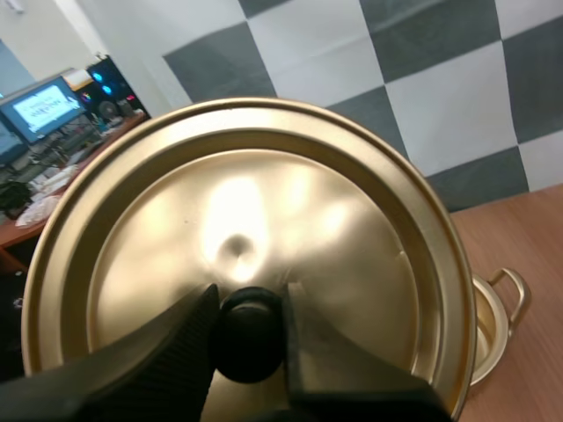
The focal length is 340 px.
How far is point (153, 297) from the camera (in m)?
0.14
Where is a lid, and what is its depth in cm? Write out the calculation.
Pixel: (235, 193)
Edges: (47, 226), (467, 268)
Span in the image = √((467 − 47)² + (268 − 226)²) = 422 px
True span ≈ 17.1 cm
Depth = focal length × true span / span in the image = 340 × 17.1 / 422 = 13.8 cm
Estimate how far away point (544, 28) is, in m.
0.44
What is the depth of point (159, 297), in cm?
14.4
